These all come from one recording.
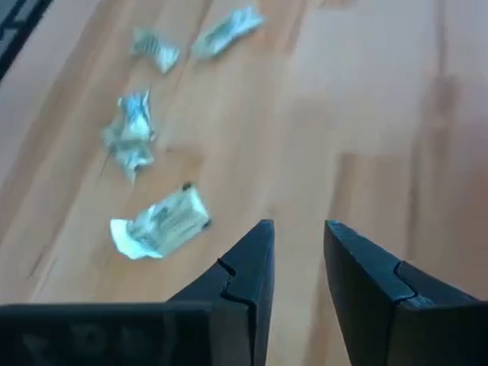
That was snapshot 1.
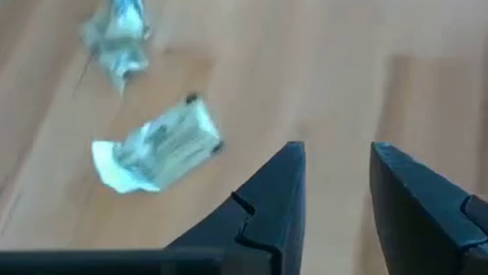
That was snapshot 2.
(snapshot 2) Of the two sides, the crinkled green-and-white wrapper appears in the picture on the left.
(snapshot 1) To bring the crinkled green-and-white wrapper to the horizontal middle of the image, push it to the right.
